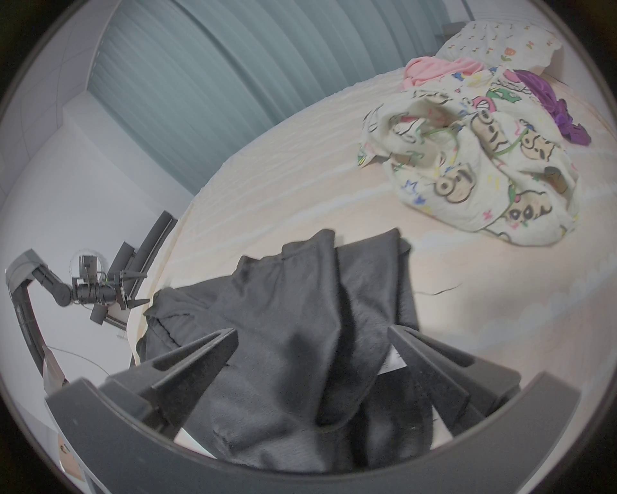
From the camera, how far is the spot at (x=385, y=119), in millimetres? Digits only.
126
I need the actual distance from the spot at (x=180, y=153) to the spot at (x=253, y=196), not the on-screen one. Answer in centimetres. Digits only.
213.7
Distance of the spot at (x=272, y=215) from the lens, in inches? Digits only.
10.1
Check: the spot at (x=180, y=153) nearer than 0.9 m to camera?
No
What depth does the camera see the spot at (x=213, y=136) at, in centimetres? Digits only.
137.9
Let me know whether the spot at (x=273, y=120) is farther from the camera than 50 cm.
Yes
